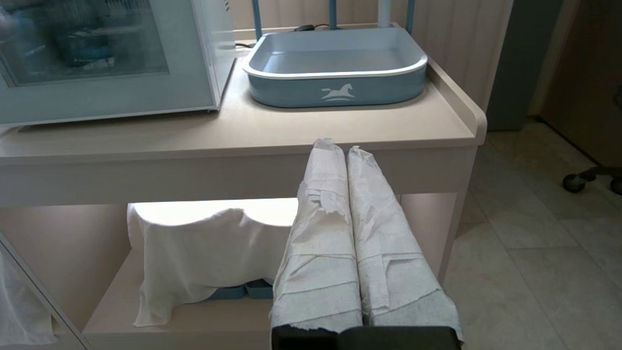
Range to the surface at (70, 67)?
About 54.3 centimetres.

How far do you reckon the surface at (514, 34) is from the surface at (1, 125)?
About 223.0 centimetres.

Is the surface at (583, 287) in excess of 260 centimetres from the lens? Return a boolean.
False

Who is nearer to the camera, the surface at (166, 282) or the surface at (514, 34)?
The surface at (166, 282).

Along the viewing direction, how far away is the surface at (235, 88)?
About 69.4 centimetres.

